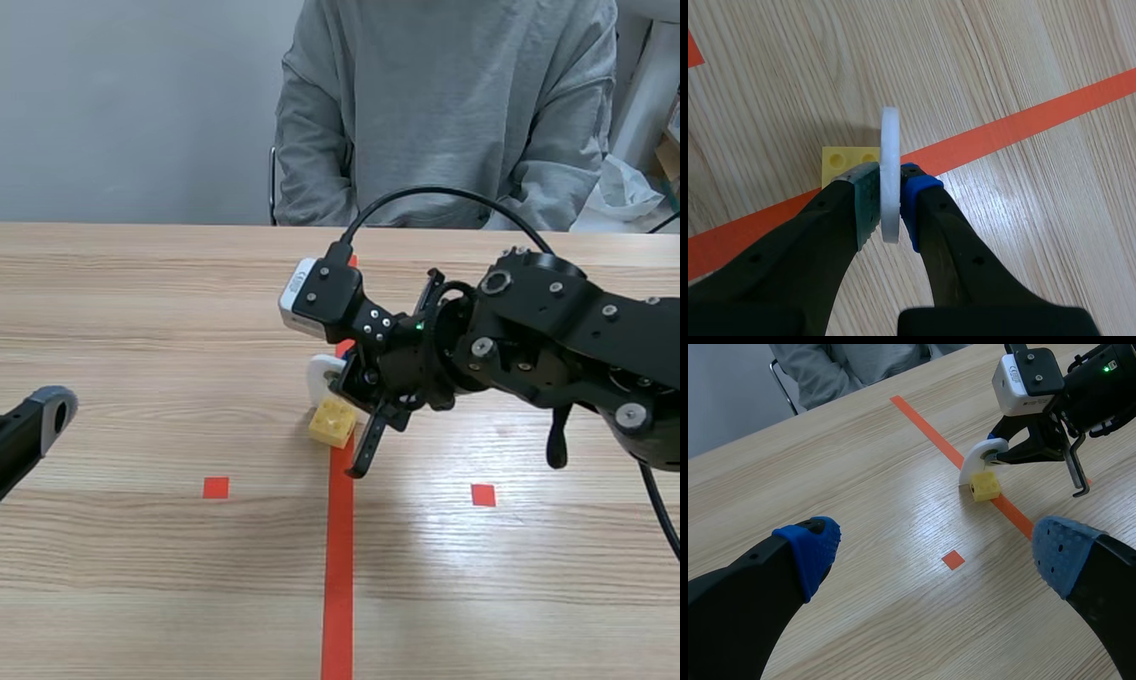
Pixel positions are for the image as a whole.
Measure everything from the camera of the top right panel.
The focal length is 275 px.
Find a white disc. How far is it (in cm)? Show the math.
Pixel: (890, 168)
Edge pixels: (889, 107), (889, 242)
Apparent size = 242 - 107 = 135 px
True size ~ 4.8 cm
Depth = focal length * true size / apparent size = 275 * 4.8 / 135 = 9.8 cm
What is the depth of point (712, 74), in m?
0.15
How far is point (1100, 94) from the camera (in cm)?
24.0
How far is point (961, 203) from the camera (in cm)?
19.0
